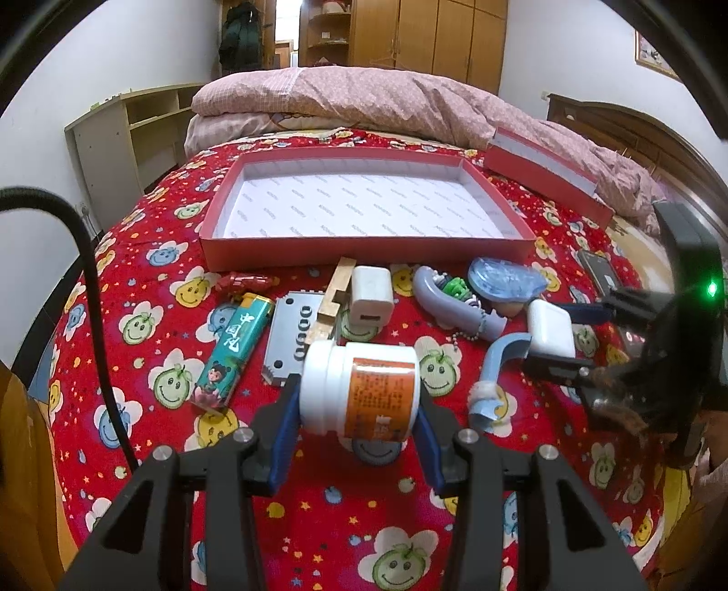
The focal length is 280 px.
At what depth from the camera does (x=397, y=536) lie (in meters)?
0.102

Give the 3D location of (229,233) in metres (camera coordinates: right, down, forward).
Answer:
(-0.108, -0.068, 0.222)

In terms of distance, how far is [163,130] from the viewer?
127.3cm

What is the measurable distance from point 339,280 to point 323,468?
0.113 metres

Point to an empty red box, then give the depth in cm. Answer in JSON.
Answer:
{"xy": [365, 204], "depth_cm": 26.3}

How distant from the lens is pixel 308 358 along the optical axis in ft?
0.330

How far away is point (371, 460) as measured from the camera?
126mm

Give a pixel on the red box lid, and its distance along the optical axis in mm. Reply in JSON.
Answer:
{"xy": [546, 176], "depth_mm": 358}

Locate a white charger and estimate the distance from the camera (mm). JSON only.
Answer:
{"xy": [370, 296], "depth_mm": 161}

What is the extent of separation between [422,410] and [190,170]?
1.610ft

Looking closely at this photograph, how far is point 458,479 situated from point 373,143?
55.0cm

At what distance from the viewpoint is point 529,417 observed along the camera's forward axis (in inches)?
5.62

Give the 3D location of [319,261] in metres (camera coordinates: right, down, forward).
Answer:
(-0.023, -0.035, 0.195)

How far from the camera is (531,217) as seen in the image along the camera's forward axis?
30.2cm

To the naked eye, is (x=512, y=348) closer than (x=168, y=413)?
No

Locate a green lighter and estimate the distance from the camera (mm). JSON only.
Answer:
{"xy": [231, 348], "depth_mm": 151}

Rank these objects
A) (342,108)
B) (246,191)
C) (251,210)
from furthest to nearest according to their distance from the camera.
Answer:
(342,108)
(246,191)
(251,210)

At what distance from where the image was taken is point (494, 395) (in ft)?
0.430

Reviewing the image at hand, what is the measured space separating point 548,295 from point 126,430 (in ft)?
1.129

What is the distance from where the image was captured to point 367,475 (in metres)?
0.122

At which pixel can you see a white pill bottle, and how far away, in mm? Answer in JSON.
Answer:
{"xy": [359, 391], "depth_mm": 93}

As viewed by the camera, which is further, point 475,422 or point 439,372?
point 439,372

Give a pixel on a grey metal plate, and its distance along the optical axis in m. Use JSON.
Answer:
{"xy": [290, 336], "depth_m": 0.161}
